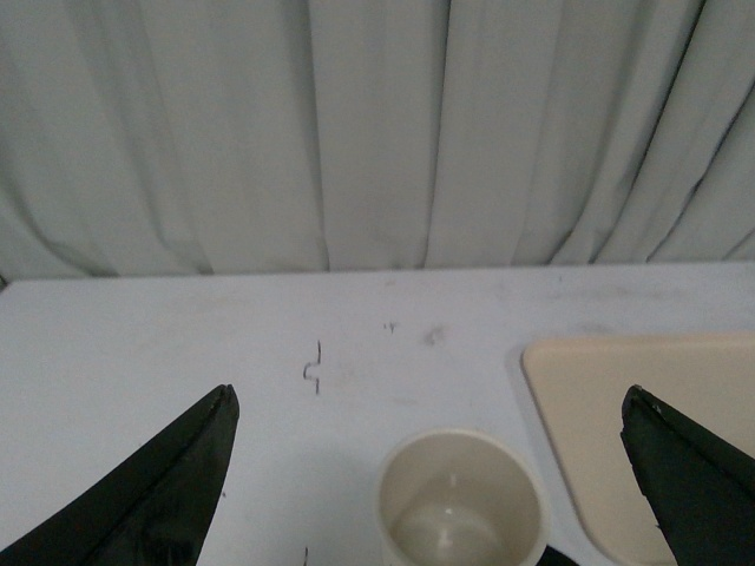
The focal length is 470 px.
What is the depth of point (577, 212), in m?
0.559
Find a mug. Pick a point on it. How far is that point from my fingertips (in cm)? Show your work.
Where the fingertips would meet: at (418, 389), depth ~ 10.2 cm
Mug: at (463, 501), depth ~ 32.8 cm
Ahead = object depth - fingertip depth = 32.8 - 10.2 = 22.6 cm
Right of the fingertips ~ 5.1 cm
Down from the fingertips ~ 12.7 cm
Total distance = sqrt(ahead**2 + right**2 + down**2) = sqrt(22.6**2 + 5.1**2 + 12.7**2) = 26.4 cm
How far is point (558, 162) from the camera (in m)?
0.512
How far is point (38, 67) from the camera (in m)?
0.412
